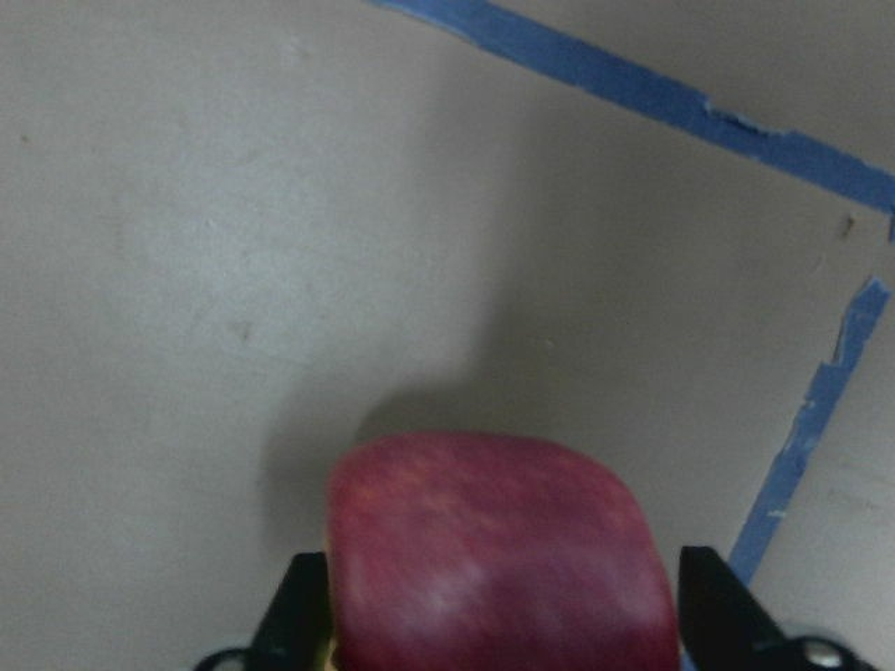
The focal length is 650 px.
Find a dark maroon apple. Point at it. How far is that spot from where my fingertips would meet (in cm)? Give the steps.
Where the fingertips would meet: at (501, 570), depth: about 16.0 cm
Dark maroon apple: at (490, 552), depth: about 14.5 cm
Ahead = object depth - fingertip depth = 14.5 - 16.0 = -1.5 cm
Right of the fingertips: about -0.4 cm
Down from the fingertips: about -1.0 cm
Total distance = sqrt(ahead^2 + right^2 + down^2) = sqrt((-1.5)^2 + (-0.4)^2 + (-1.0)^2) = 1.8 cm
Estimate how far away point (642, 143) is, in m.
0.16
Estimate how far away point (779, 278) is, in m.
0.17
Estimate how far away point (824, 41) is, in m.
0.16
